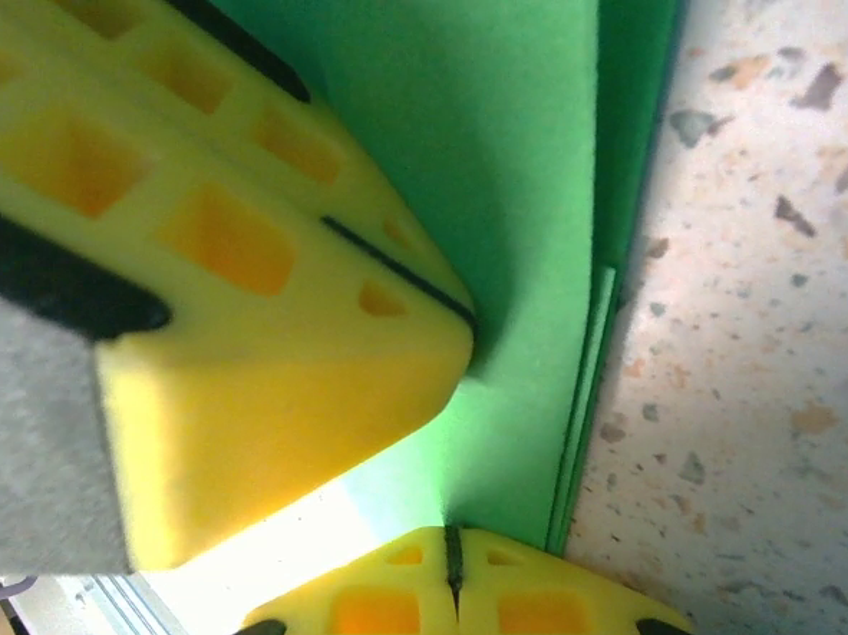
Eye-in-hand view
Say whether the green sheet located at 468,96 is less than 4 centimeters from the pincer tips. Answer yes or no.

No

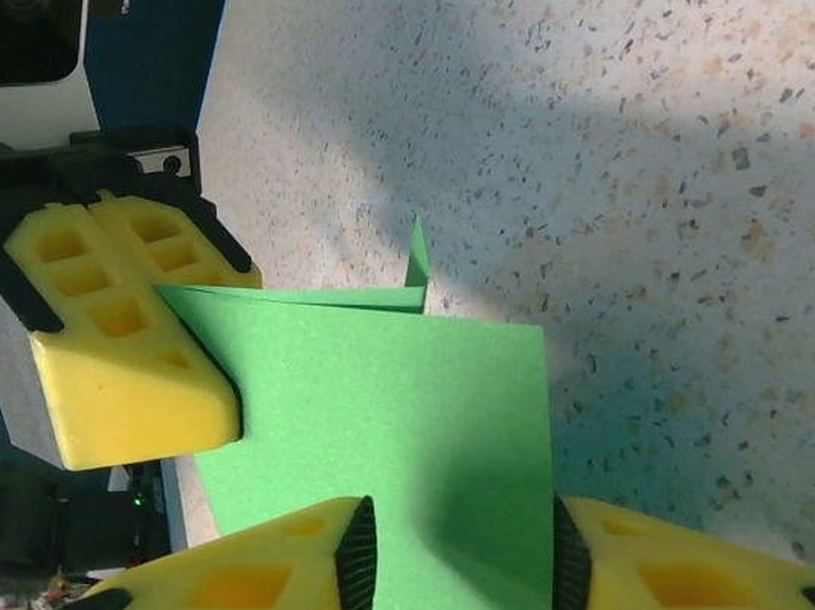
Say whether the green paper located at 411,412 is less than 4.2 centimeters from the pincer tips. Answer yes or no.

Yes

